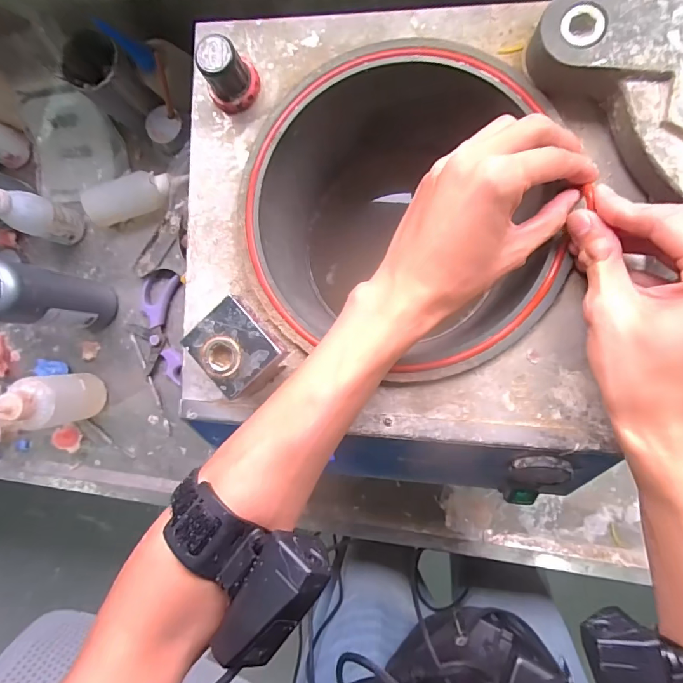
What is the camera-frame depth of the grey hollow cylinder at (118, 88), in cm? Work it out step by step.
Edge pixels: (67, 40), (151, 110)
Actual span across the view ~ 12.8 cm
Span in the image = sqrt((151 - 67)**2 + (110 - 40)**2) = 109 px
Focal length ~ 420 px
Distance from the camera = focal length * actual span / span in the image = 420 * 12.8 / 109 = 49.3 cm
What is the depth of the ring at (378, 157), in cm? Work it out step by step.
Edge pixels: (408, 40), (408, 381)
Actual span across the view ~ 23.2 cm
Span in the image = 381 - 40 = 341 px
Distance from the camera = focal length * actual span / span in the image = 420 * 23.2 / 341 = 28.6 cm
